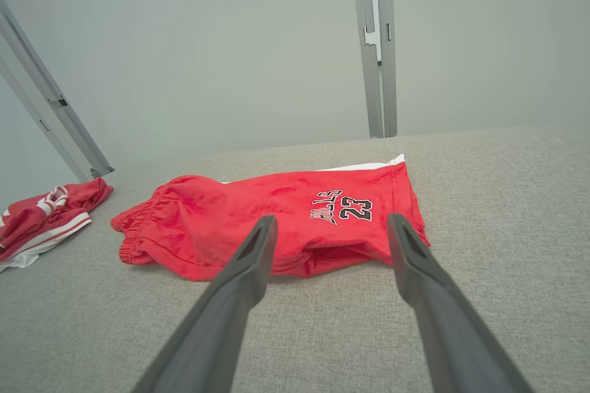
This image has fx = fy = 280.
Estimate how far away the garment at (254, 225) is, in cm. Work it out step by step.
Real span: about 29.9 cm
Endpoints: (125, 237), (418, 210)
Apparent span = sqrt((418 - 125)^2 + (237 - 210)^2) = 294 px
Distance from the camera = focal length * real span / apparent span = 280 * 29.9 / 294 = 28.5 cm
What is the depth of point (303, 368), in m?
0.185
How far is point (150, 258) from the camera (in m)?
0.272
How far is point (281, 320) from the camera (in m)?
0.212
